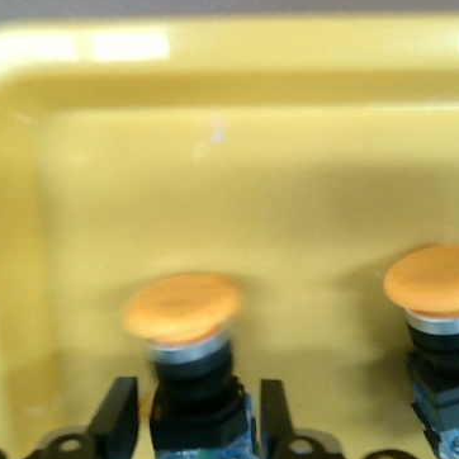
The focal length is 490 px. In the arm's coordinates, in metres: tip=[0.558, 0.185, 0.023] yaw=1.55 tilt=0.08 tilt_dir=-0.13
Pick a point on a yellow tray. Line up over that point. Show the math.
Yellow tray: at (102, 157)
Going straight down, the gripper lands at: (201, 408)
Error right in the image ≈ -0.035 m
Error up in the image ≈ 0.082 m
Image right, in the arm's axes = (cos(yaw), sin(yaw)) = (cos(1.55), sin(1.55)) = (0.021, 1.000)
Image up, in the arm's axes = (-sin(yaw), cos(yaw)) = (-1.000, 0.021)
Move = error right × image right + error up × image up = -0.035 × (0.021, 1.000) + 0.082 × (-1.000, 0.021) = (-0.083, -0.033) m
New position = tip + move = (0.558, 0.185) + (-0.083, -0.033) = (0.475, 0.152) m
Distance to move = √((-0.083)² + (-0.033)²) = 0.089 m
Already lined up (within 0.02 m)? 0.089 ≥ 0.02, so no
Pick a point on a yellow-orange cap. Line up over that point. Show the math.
Yellow-orange cap: at (440, 279)
Going straight down, the gripper lands at: (201, 408)
Error right in the image ≈ 0.078 m
Error up in the image ≈ 0.044 m
Image right, in the arm's axes = (cos(yaw), sin(yaw)) = (cos(1.55), sin(1.55)) = (0.021, 1.000)
Image up, in the arm's axes = (-sin(yaw), cos(yaw)) = (-1.000, 0.021)
Move = error right × image right + error up × image up = 0.078 × (0.021, 1.000) + 0.044 × (-1.000, 0.021) = (-0.042, 0.079) m
New position = tip + move = (0.558, 0.185) + (-0.042, 0.079) = (0.516, 0.264) m
Distance to move = √((-0.042)² + 0.079²) = 0.089 m
Already lined up (within 0.02 m)? 0.089 ≥ 0.02, so no
